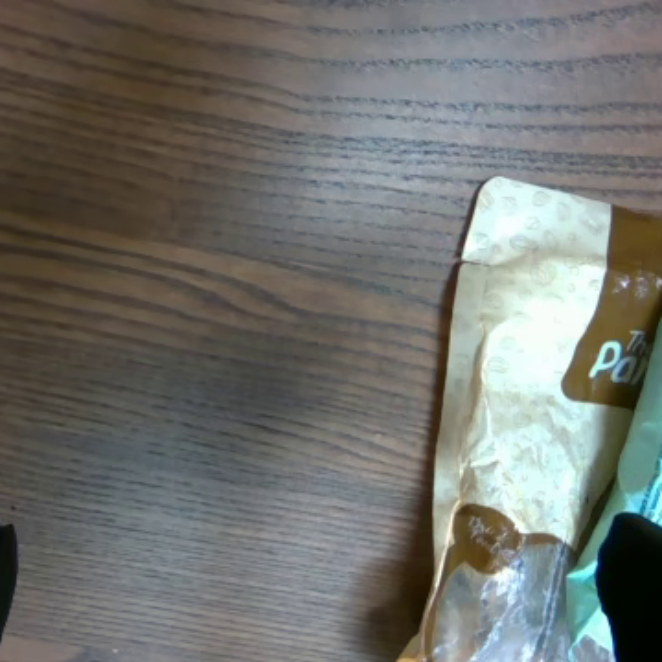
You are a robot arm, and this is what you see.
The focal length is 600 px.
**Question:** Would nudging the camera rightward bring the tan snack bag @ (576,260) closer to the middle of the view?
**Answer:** yes

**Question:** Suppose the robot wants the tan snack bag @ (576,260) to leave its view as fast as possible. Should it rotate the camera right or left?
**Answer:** left

